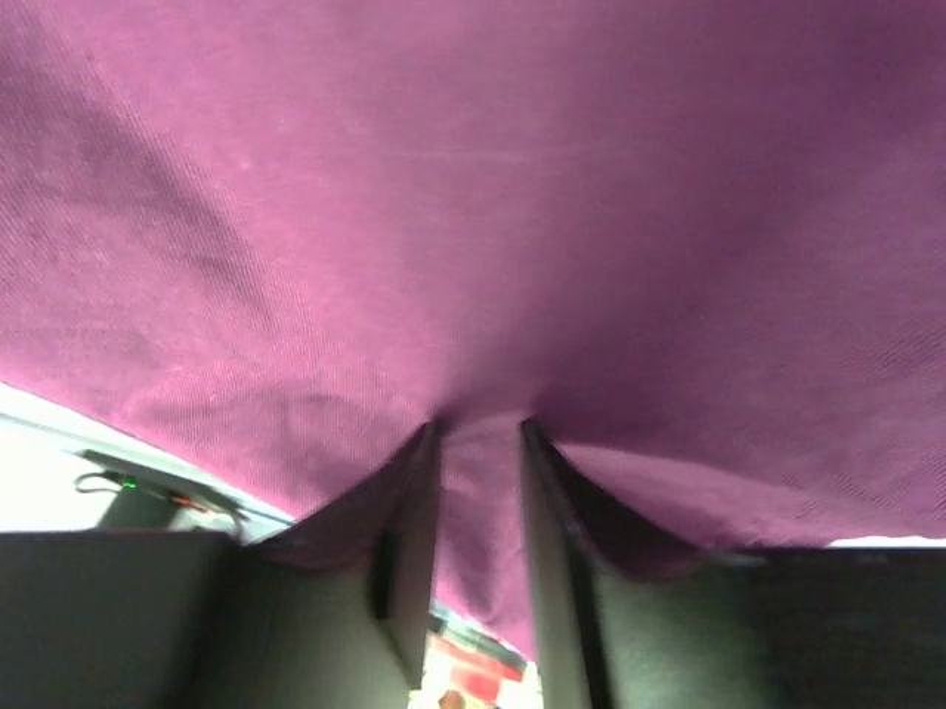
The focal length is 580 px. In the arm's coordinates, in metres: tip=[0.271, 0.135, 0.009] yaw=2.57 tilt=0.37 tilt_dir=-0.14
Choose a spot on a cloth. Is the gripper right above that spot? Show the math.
Cloth: at (314, 228)
Going straight down, the gripper lands at: (481, 427)
Error right in the image: about -0.036 m
Error up in the image: about 0.056 m
Image right, in the arm's axes = (cos(yaw), sin(yaw)) = (cos(2.57), sin(2.57)) = (-0.841, 0.541)
Image up, in the arm's axes = (-sin(yaw), cos(yaw)) = (-0.541, -0.841)
Move = error right * image right + error up * image up = -0.036 * (-0.841, 0.541) + 0.056 * (-0.541, -0.841) = (0.000, -0.067) m
New position = tip + move = (0.271, 0.135) + (0.000, -0.067) = (0.271, 0.068) m
Distance to move = sqrt(0.000^2 + (-0.067)^2) = 0.067 m
Lined up (within 0.02 m)? 0.067 >= 0.02, so no
